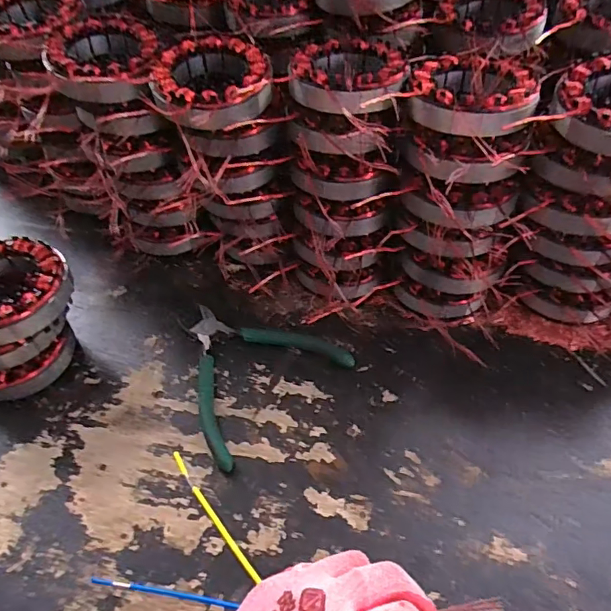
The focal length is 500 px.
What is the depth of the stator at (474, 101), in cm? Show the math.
Edges: (408, 86), (540, 90)
Physical span: about 9.1 cm
Span in pixels = sqrt((540 - 408)^2 + (90 - 86)^2) = 132 px
Distance = focal length * physical span / span in pixels = 500 * 9.1 / 132 = 34.5 cm
